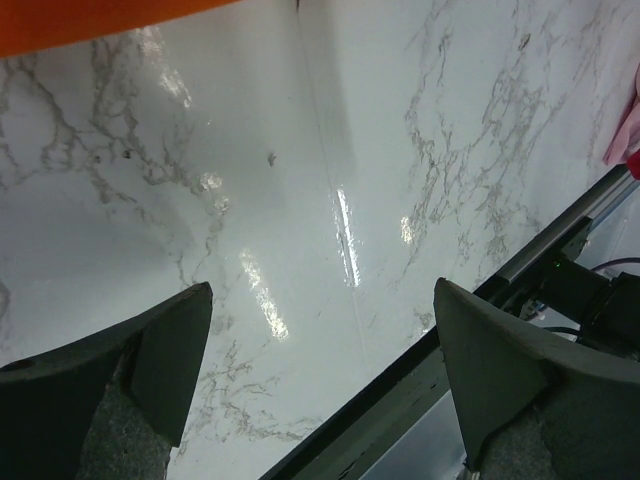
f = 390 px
Of pixel [176, 371] and pixel [558, 275], nearest the camera position is pixel [176, 371].
Of pixel [589, 349] and pixel [578, 88], nearest the camera position is pixel [589, 349].
Of pixel [528, 406] and pixel [134, 169], nearest the camera position is pixel [528, 406].
Pixel [589, 349] and pixel [69, 228] sit about 0.153 meters from each other.
The depth of pixel [69, 228] is 0.131 meters.
